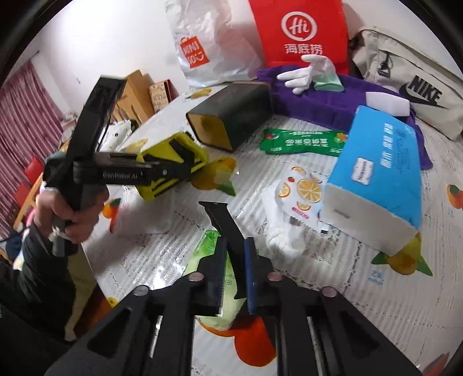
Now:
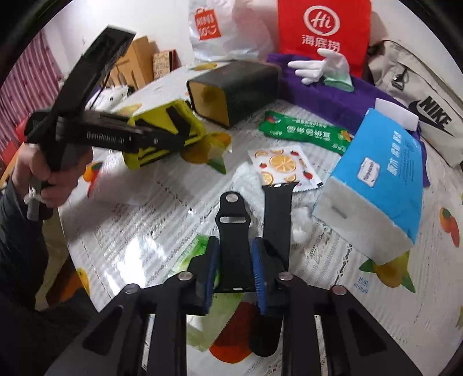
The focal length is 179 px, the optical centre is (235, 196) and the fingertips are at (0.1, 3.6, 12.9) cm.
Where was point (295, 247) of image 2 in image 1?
[307, 252]
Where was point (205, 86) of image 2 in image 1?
[203, 116]
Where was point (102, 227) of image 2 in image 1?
[128, 258]
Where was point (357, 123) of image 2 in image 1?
[349, 123]
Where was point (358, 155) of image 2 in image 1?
[351, 157]
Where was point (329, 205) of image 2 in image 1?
[331, 209]
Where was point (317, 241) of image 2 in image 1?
[327, 244]
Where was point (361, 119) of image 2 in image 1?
[352, 119]
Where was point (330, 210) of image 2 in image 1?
[334, 213]
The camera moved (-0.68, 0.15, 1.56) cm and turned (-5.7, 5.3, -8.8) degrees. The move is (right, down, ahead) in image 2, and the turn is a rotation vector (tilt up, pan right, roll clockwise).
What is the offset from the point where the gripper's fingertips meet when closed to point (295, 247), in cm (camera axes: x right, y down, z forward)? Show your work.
Same point in image 1: (307, 252)
Lens distortion: too large to triangulate
Depth ~ 13.5 cm
Right of the camera ~ 4.9 cm
Down from the camera ~ 4.1 cm
From the fingertips = (right, down, depth) - fingertips = (4.9, 4.1, 13.5) - (0.1, 3.6, 12.9) = (4.8, 0.5, 0.6) cm
Would the fingertips close on that exact spot? maybe
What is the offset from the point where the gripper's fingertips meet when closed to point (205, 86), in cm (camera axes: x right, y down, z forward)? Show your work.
Same point in image 1: (203, 116)
Lens distortion: too large to triangulate
Depth ~ 18.7 cm
Right of the camera ~ -3.7 cm
Down from the camera ~ -13.6 cm
From the fingertips = (right, down, depth) - fingertips = (-3.7, -13.6, 18.7) - (0.1, 3.6, 12.9) = (-3.8, -17.2, 5.8) cm
Would the fingertips close on that exact spot? no
